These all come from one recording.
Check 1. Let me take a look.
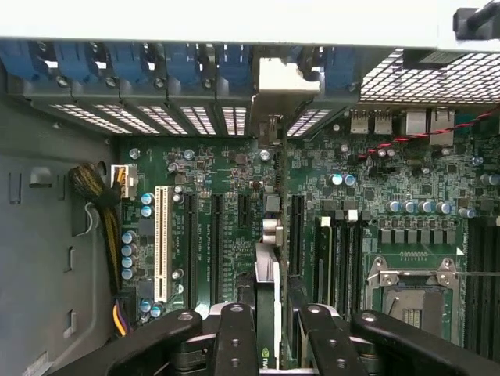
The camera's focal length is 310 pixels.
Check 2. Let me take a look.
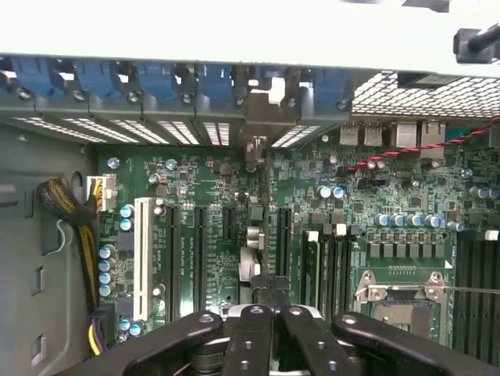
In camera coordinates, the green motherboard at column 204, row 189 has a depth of 22.7 cm.
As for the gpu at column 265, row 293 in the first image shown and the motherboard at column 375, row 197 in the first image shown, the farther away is the motherboard.
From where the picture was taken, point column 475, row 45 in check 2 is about 8.3 cm away.
